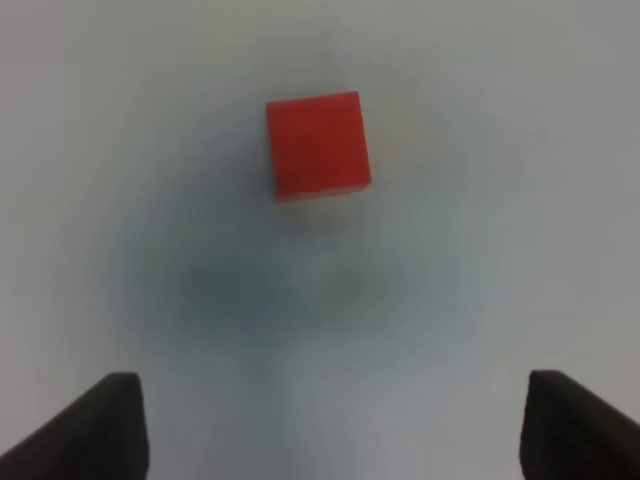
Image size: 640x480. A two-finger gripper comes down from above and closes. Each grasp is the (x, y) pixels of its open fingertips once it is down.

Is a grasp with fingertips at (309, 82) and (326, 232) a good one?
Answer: Yes

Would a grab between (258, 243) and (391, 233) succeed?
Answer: No

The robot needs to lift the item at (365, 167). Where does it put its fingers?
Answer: [[248, 164], [380, 149]]

